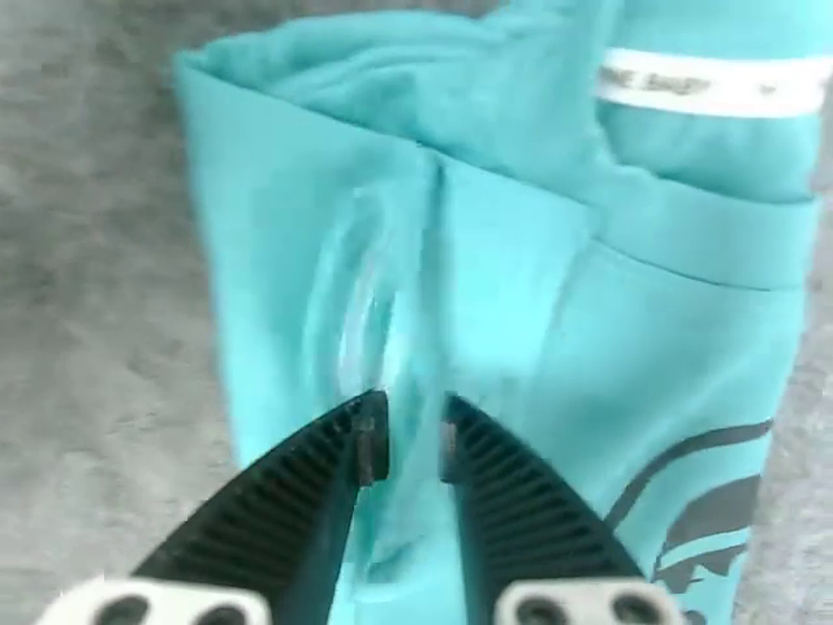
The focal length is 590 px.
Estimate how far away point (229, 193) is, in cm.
13.6
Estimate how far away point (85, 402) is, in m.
0.166
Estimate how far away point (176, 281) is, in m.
0.155
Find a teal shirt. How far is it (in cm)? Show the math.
Pixel: (547, 298)
Edges: (216, 312), (803, 312)
Size in pixels = 803 - 216 = 587 px
Real size: about 14.2 cm
Distance = focal length * real size / size in pixels = 590 * 14.2 / 587 = 14.3 cm
